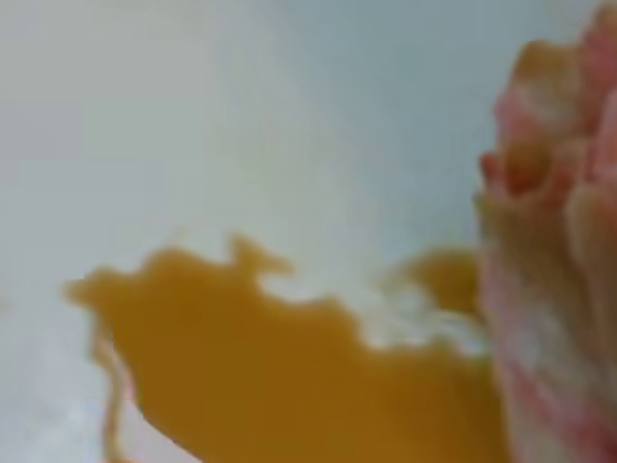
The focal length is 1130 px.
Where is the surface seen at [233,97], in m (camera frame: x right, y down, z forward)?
(-0.012, -0.022, 0.187)

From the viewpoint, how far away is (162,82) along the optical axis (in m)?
0.192

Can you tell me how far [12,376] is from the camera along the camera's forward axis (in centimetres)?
22.4

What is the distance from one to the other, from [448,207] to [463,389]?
0.097ft

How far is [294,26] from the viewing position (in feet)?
0.587

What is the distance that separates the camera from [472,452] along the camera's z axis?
0.182 metres

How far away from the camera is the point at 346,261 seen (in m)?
0.185

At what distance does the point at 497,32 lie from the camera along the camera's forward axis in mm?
165

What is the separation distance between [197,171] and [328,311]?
0.107 ft

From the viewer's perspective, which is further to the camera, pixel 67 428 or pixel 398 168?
pixel 67 428

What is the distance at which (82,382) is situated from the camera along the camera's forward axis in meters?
0.216

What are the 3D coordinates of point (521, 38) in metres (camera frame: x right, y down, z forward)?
(0.030, -0.028, 0.163)

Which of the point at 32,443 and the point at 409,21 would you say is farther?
the point at 32,443

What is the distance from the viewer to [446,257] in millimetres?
176

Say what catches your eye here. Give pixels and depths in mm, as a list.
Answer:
- coffee stains (305, 398): 194 mm

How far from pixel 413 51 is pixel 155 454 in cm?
9.2

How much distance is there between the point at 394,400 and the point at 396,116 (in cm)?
4.7
